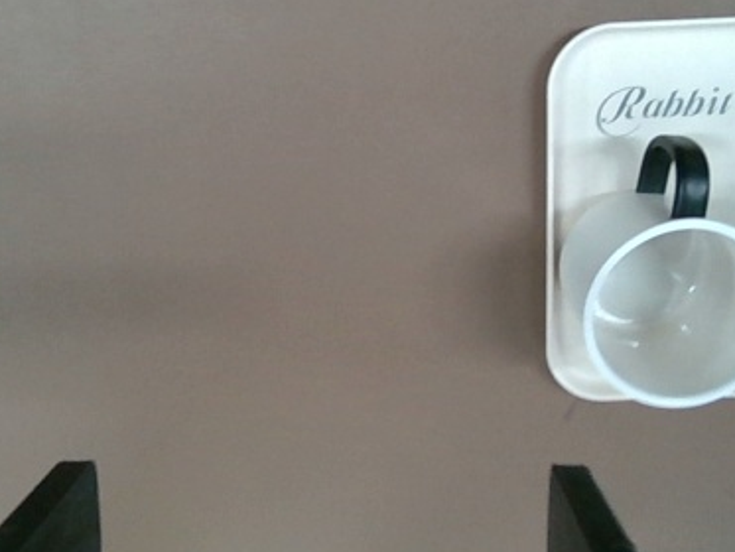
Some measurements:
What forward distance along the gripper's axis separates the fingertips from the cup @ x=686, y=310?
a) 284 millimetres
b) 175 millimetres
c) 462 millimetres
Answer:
a
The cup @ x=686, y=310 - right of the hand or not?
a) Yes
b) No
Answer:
a
